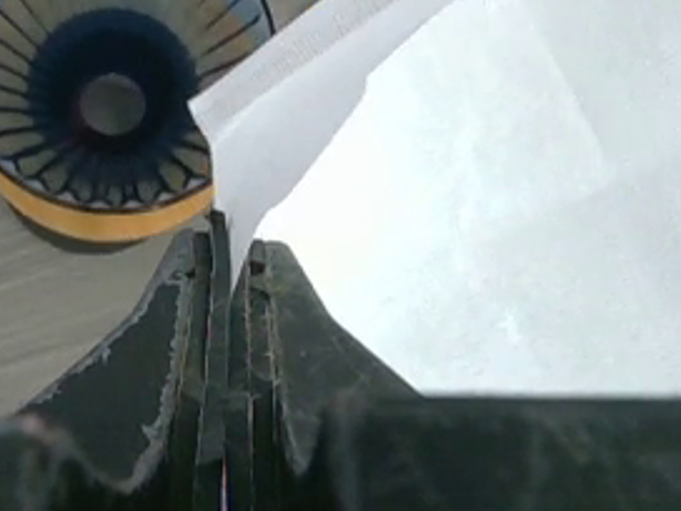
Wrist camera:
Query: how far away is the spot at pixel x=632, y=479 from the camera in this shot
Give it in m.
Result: It's about 0.035 meters away.
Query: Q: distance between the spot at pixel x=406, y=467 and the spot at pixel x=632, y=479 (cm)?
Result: About 0.8 centimeters, straight-line.
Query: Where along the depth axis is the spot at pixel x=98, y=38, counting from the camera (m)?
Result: 0.329 meters or so.
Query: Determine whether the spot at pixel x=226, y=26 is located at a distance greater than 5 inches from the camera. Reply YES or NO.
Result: YES.
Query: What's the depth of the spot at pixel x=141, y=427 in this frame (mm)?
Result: 78 millimeters.
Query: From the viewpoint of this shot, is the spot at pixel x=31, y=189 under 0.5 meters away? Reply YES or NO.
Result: YES.
